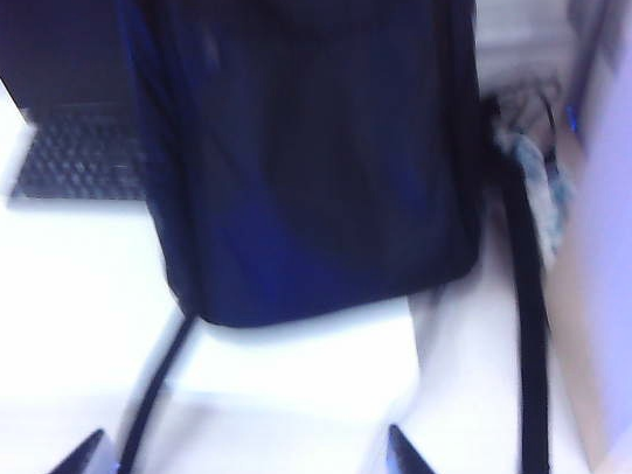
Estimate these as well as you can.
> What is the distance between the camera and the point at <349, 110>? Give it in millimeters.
479 mm
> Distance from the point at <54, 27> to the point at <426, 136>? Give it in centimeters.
45.8 cm
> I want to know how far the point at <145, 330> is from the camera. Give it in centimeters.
55.8 cm
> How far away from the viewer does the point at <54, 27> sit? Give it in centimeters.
61.8 cm
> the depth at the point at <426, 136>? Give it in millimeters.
489 mm
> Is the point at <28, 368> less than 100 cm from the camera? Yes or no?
yes
